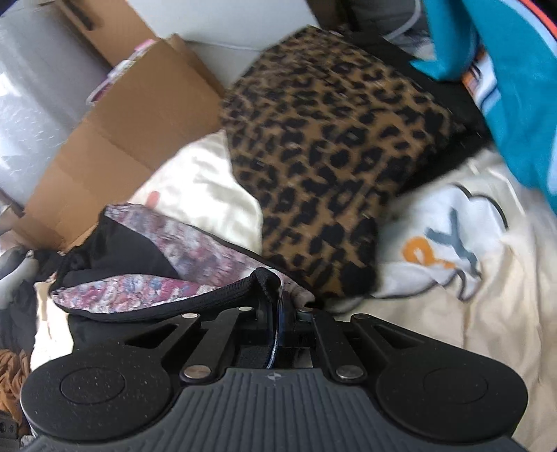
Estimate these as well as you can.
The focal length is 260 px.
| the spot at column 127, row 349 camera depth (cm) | 6.0 |
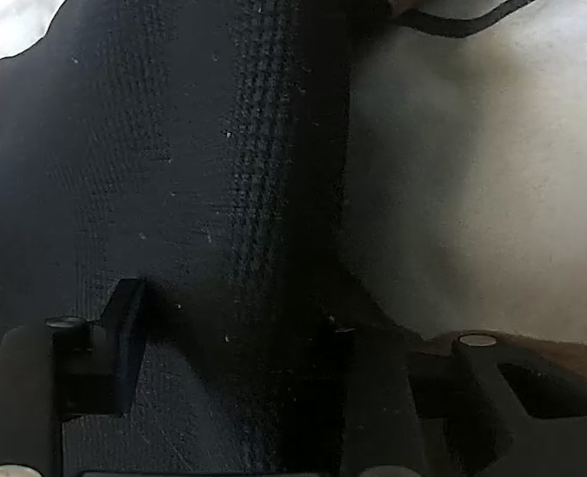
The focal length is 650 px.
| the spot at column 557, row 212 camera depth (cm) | 10.9 |
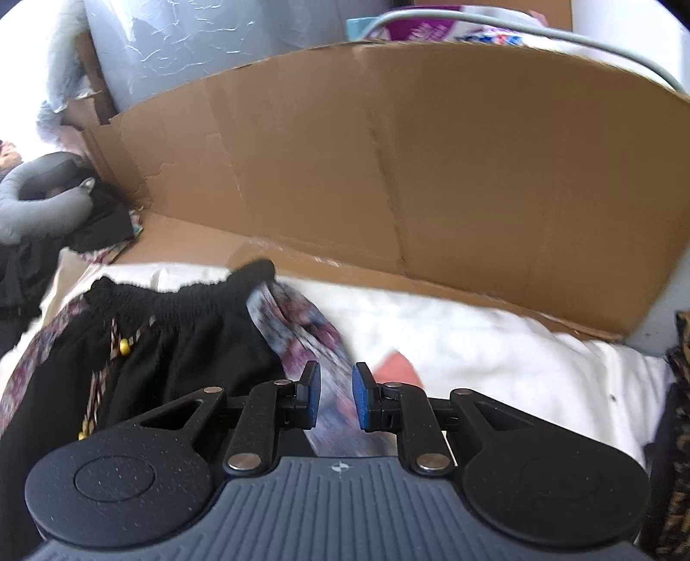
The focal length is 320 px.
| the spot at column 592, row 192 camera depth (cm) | 13.4 |
